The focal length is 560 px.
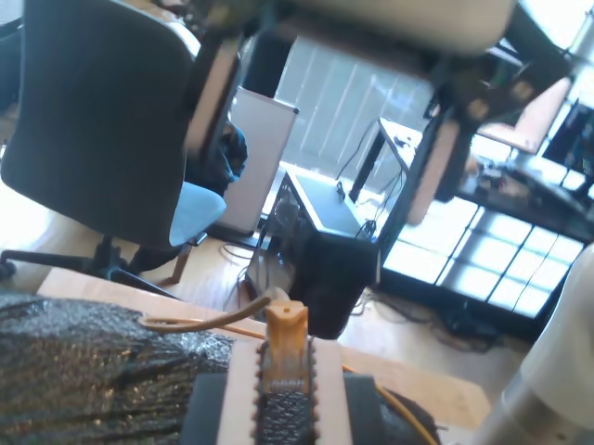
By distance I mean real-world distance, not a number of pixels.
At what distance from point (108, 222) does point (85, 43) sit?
434mm

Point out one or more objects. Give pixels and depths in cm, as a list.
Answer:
- plug (286, 330): 13.2 cm

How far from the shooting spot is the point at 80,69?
109.0 cm

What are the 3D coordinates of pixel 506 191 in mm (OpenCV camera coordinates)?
(660, -112, 1805)

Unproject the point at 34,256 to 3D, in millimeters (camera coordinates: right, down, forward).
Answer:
(-790, 89, 1713)

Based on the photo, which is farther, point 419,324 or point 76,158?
point 419,324

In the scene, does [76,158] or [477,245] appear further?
[477,245]

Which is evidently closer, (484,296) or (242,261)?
(242,261)

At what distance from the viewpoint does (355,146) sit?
2771 millimetres

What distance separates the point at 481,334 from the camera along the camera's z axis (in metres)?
2.62

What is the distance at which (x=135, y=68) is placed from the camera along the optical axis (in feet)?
3.48

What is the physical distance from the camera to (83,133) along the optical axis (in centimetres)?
118.7

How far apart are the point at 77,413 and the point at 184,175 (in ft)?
2.72

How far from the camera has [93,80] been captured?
1098mm

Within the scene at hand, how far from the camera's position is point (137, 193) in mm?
1265

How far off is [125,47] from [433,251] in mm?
1921

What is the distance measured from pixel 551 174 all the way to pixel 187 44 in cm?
151.8

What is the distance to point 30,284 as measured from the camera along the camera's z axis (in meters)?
1.73
